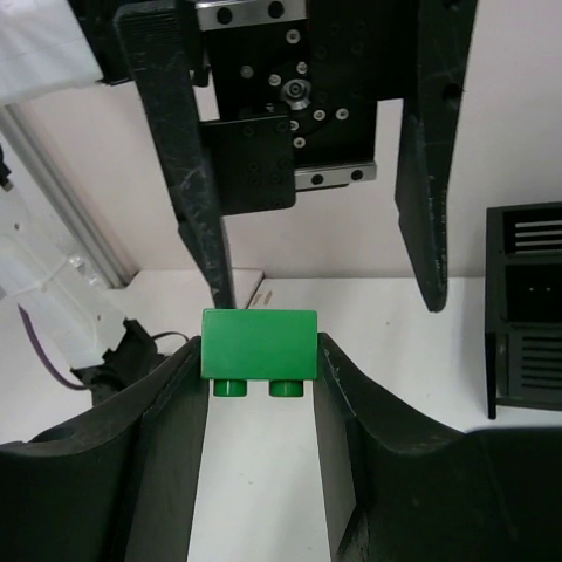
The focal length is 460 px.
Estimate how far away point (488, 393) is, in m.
0.438
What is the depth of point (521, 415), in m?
0.453
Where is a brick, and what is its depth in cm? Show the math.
Pixel: (259, 347)
Opposite edges: (201, 353), (317, 353)
Size in pixels = 317 - 201 = 116 px
Physical size ≈ 3.1 cm
Depth = focal length * physical size / size in pixels = 460 * 3.1 / 116 = 12.3 cm
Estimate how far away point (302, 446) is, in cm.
50.3
